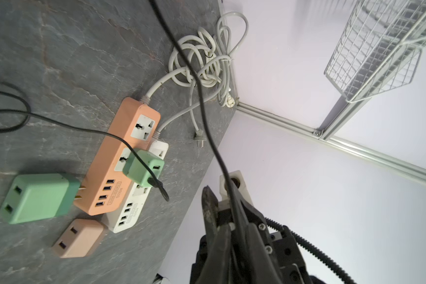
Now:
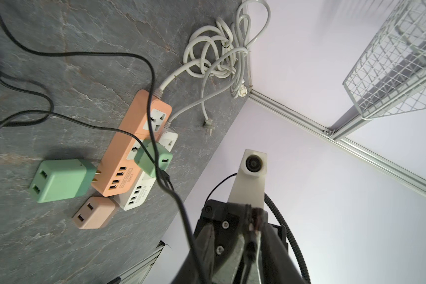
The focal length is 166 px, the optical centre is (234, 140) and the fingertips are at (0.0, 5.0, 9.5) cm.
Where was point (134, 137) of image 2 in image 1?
[123, 141]
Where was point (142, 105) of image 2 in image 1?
[129, 111]
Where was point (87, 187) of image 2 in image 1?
[69, 206]
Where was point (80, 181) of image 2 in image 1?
[62, 197]
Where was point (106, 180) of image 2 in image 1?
[92, 195]
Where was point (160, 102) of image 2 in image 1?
[147, 108]
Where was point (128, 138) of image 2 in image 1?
[116, 144]
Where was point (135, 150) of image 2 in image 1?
[123, 161]
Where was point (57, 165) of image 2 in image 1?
[34, 178]
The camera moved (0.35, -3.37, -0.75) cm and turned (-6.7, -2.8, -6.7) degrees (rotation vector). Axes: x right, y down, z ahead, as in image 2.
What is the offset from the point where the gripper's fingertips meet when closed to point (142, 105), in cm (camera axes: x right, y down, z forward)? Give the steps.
In image 1: (129, 111)
Lens distortion: small
Without the rotation = (129, 111) rotated by (6.7, 2.8, 6.7) degrees = (142, 80)
Shift in y = 80 - 105 = -25 px
Pixels from centre = 80 - 140 = -60 px
Depth = (focal length × move down - pixels from centre × move ahead) / shift = (166 × (-3.37) - (-60) × (-0.75)) / (-25) = (-559.42 - 45) / (-25) = -604.42 / (-25) = 24.2 cm
Right of the camera ≈ -13.3 cm
Down from the camera ≈ -4.8 cm
Offset = (right, down, depth) - fingertips = (-13.3, -4.8, 24.2) - (0.0, 5.0, 9.5) = (-13.3, -9.8, 14.7) cm
Would the fingertips close on that exact spot? no
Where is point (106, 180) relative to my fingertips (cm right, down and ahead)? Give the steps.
In image 1: (92, 195)
Lens distortion: small
Without the rotation = (92, 195) rotated by (6.7, 2.8, 6.7) degrees = (105, 157)
Shift in y = 157 - 180 = -23 px
Pixels from centre = 157 - 140 = 17 px
Depth = (focal length × move down - pixels from centre × move ahead) / shift = (166 × (-3.37) - 17 × (-0.75)) / (-23) = (-559.42 - (-12.75)) / (-23) = -546.67 / (-23) = 23.8 cm
Right of the camera ≈ -18.4 cm
Down from the camera ≈ 5.4 cm
Offset = (right, down, depth) - fingertips = (-18.4, 5.4, 23.8) - (0.0, 5.0, 9.5) = (-18.4, 0.4, 14.3) cm
Would the fingertips close on that exact spot? no
